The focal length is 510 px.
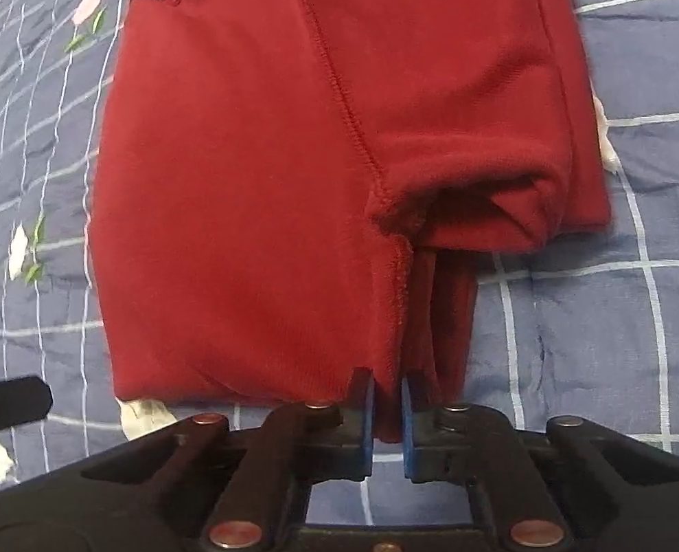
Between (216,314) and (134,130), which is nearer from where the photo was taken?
(216,314)

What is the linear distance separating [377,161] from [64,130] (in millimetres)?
338

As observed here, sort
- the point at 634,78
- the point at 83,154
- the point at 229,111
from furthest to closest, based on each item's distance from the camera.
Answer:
the point at 83,154 → the point at 229,111 → the point at 634,78

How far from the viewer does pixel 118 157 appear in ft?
0.807

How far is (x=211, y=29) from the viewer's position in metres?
0.244

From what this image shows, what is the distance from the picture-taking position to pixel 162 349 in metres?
0.229

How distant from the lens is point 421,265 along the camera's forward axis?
0.166 metres

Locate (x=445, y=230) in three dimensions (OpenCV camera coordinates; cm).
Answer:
(3.5, -1.5, 16.5)

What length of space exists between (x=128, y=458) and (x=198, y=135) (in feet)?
0.585

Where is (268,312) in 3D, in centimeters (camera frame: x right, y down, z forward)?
(-2.8, 1.4, 20.2)

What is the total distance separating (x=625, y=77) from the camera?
0.183 metres

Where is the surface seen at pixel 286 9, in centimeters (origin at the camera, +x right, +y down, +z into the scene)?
(-2.7, -12.6, 22.1)

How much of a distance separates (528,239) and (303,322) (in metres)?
0.087

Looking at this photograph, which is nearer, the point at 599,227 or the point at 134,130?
the point at 599,227

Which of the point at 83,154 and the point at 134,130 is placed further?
the point at 83,154

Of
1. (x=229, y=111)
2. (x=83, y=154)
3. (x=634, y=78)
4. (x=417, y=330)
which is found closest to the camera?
(x=417, y=330)

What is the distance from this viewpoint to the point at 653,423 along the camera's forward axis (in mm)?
160

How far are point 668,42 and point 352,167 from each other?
0.496ft

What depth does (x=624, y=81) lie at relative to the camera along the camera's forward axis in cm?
18.3

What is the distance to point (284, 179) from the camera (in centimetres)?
20.3

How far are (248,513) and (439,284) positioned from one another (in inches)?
5.45

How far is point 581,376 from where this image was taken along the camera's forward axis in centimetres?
17.8

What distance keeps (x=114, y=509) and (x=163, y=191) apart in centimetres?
19.0
